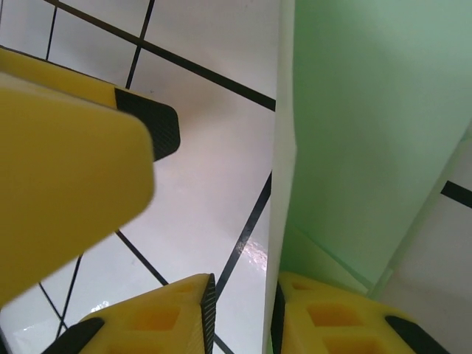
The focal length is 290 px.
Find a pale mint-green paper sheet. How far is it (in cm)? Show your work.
Location: (376, 110)
Opposite edges: (274, 163), (441, 172)
Size in pixels = sqrt((441 - 274)^2 + (172 - 163)^2) = 167 px
Physical size ≈ 5.2 cm
Distance = focal length * physical size / size in pixels = 290 * 5.2 / 167 = 9.0 cm
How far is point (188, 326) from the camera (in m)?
0.062
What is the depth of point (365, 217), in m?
0.091
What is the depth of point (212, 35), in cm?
12.3
